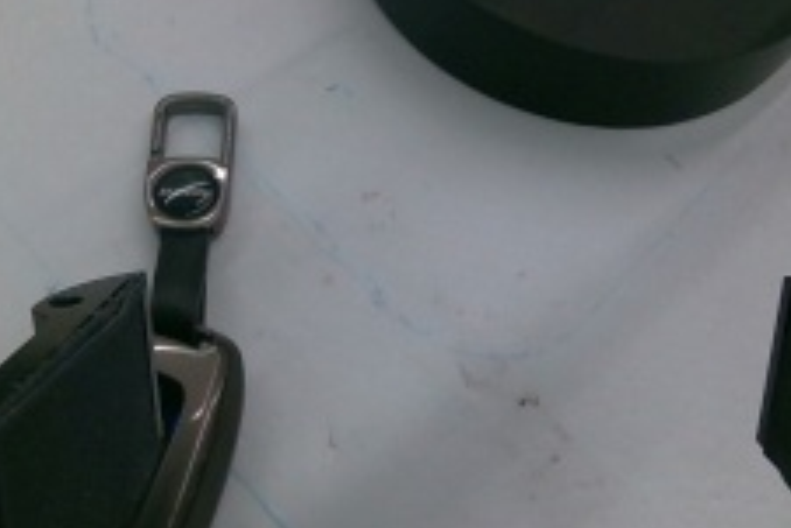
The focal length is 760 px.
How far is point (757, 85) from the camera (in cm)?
22.7
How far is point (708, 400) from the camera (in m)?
0.189
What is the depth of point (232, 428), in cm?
16.4
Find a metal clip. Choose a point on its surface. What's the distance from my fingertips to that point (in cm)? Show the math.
Where the fingertips would meet: pixel (450, 326), depth: about 11.4 cm
Metal clip: pixel (187, 180), depth: about 19.0 cm
Ahead = object depth - fingertip depth = 19.0 - 11.4 = 7.6 cm
Right of the fingertips: about -5.9 cm
Down from the fingertips: about -3.2 cm
Distance = sqrt(ahead^2 + right^2 + down^2) = sqrt(7.6^2 + (-5.9)^2 + (-3.2)^2) = 10.1 cm
